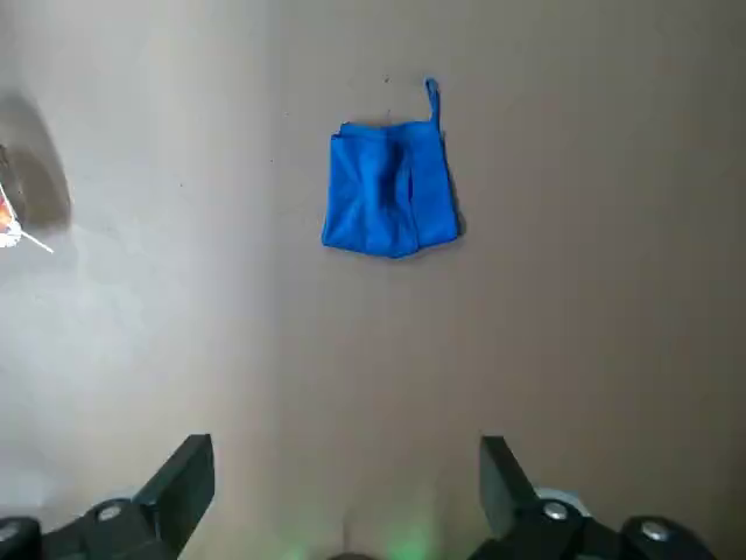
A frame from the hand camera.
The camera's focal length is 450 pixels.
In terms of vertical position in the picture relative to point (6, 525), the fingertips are further up.
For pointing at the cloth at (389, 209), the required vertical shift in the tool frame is up.
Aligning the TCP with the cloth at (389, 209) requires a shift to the right.
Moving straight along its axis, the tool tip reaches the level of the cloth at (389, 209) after 39 cm.
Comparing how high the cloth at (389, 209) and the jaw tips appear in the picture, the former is higher.
